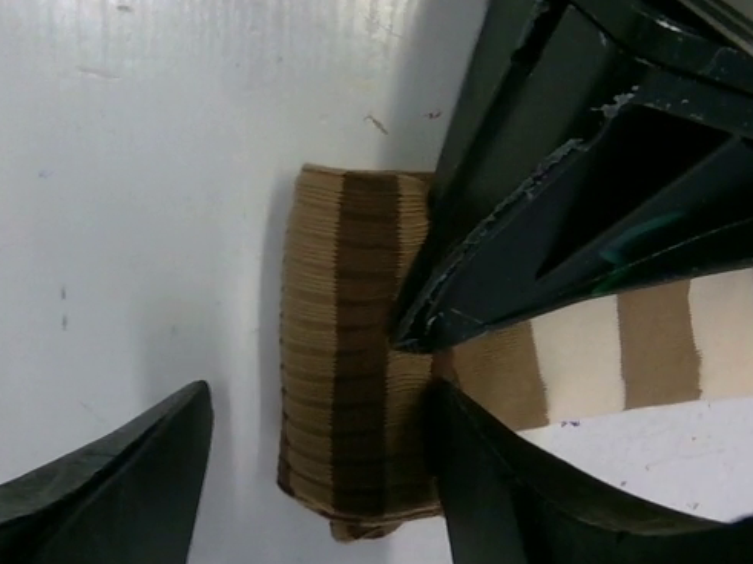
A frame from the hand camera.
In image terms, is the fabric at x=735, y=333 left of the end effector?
no
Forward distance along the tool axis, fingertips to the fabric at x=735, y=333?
~3.2 cm
